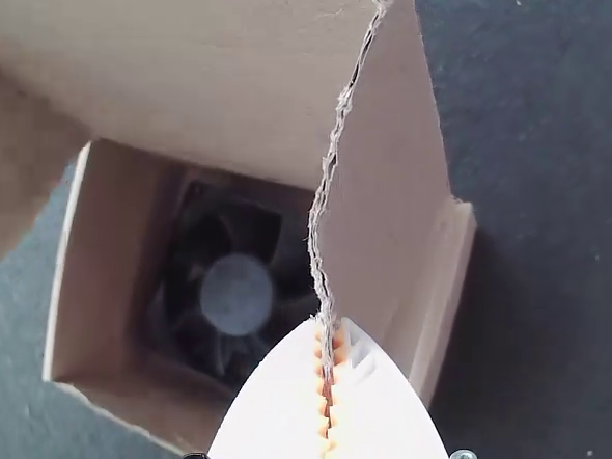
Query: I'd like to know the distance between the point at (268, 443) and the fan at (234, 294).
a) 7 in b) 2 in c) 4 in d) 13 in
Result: a
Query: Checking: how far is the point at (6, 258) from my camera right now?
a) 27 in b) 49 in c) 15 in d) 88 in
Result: c
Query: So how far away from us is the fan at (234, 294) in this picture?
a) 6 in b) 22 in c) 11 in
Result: c
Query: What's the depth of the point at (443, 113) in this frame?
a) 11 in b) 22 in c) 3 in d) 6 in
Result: a
